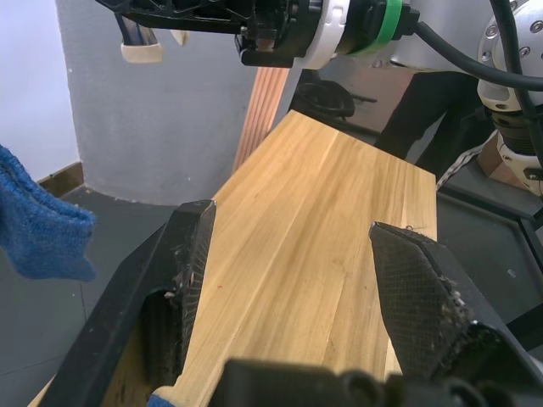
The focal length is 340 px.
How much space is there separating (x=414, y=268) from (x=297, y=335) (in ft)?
0.874

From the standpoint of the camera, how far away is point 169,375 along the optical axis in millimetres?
68

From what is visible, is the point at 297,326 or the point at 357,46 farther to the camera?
the point at 297,326

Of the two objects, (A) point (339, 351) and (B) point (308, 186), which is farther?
(B) point (308, 186)

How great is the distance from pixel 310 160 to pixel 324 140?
0.252ft

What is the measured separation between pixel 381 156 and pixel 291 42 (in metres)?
0.472

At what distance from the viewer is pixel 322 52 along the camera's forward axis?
0.538 feet

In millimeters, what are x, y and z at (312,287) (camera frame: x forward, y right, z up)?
(365, 44, -91)

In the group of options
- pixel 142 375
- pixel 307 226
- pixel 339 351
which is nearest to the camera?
pixel 142 375

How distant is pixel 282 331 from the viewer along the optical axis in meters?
0.318

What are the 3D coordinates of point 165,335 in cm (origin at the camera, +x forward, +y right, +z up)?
(6.4, -2.0, -2.5)

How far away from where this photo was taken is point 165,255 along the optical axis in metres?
0.068

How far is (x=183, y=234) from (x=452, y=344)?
0.189ft

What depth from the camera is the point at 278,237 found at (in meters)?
0.415

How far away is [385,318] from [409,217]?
429 millimetres

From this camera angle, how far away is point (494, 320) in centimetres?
6.1

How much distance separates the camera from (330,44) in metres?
0.160

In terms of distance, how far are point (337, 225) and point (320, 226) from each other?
25mm

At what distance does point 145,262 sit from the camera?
67 mm

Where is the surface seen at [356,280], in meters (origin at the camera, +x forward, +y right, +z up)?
(0.383, 0.097, -0.088)

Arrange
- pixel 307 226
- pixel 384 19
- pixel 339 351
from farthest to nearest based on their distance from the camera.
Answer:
pixel 307 226 > pixel 339 351 > pixel 384 19

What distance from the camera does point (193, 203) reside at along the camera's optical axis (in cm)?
9.0

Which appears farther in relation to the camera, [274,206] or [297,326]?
[274,206]
